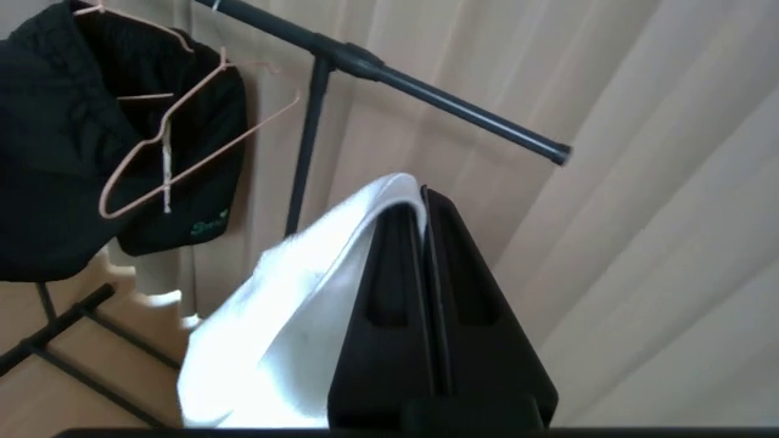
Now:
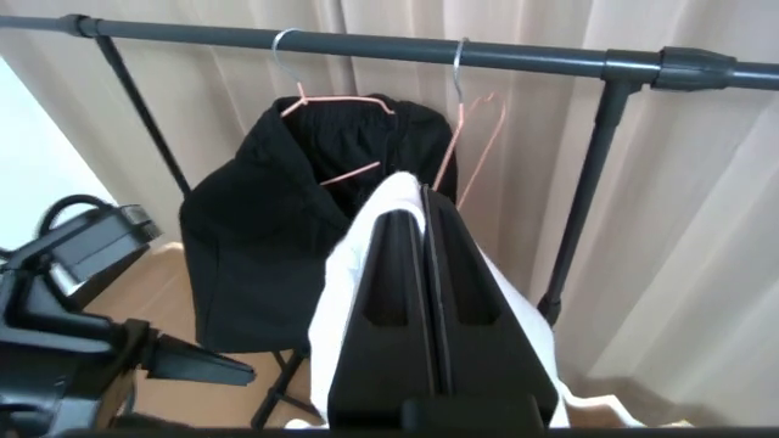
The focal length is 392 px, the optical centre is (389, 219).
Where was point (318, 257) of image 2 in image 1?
[73, 158]
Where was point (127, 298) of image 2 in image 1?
out of view
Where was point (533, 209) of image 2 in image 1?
[324, 196]
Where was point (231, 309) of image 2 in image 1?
out of view
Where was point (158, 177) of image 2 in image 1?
out of view
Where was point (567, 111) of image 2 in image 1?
[351, 109]
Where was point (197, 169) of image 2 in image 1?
hidden
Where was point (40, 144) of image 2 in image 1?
out of view
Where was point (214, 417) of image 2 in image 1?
out of view
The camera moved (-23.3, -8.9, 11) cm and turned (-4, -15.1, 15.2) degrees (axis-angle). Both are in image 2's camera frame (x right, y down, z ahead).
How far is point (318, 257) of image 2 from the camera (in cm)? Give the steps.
Match in image 1: (73, 158)
Lens distortion: too large to triangulate
Depth ≈ 60.8 cm
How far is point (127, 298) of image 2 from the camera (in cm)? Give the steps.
Match in image 1: out of view, so can't triangulate
Depth ≈ 173.3 cm
